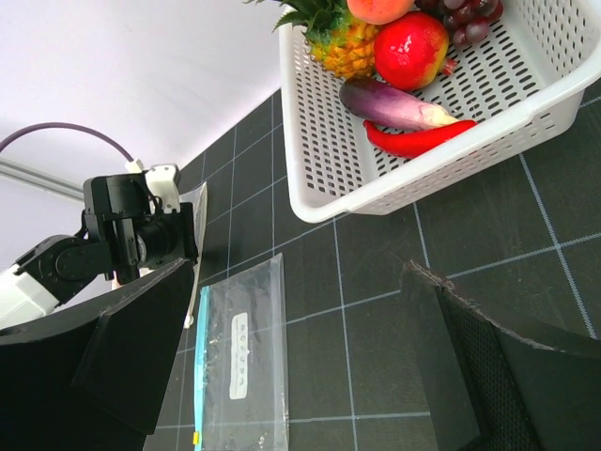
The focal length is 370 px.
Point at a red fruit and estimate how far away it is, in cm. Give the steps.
Location: (411, 44)
Opposite edges: (397, 21), (428, 84)
Size in the image = √((428 − 397)² + (84 − 21)²) = 70 px
True size ≈ 6.9 cm
Depth = focal length × true size ÷ size in the image = 370 × 6.9 ÷ 70 = 36.5 cm
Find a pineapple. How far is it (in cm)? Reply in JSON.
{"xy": [339, 39], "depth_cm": 40.8}
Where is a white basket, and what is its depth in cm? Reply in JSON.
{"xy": [520, 82], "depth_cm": 33.4}
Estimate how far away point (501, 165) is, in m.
0.33
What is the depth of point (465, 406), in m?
0.09
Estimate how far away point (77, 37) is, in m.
0.56
